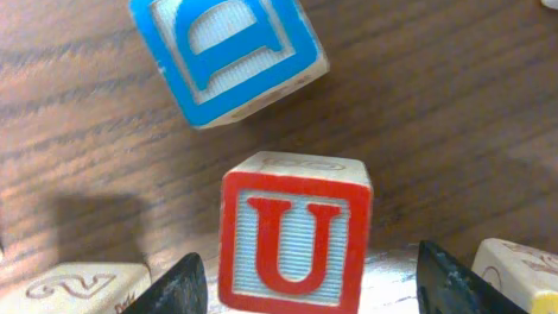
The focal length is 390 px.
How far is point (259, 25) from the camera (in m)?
0.074
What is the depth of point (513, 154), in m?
0.100
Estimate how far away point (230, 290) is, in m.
0.079
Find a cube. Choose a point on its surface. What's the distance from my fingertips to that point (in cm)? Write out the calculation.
Where the fingertips would meet: at (299, 282), depth ≈ 9.5 cm
Cube: at (297, 196), depth ≈ 7.4 cm
Forward = object depth − fingertip depth = 7.4 − 9.5 = -2.1 cm
Right of the fingertips ≈ 0.0 cm
Down from the fingertips ≈ -2.4 cm
Straight-line distance = √(forward² + right² + down²) = √((-2.1)² + 0.0² + (-2.4)²) = 3.2 cm
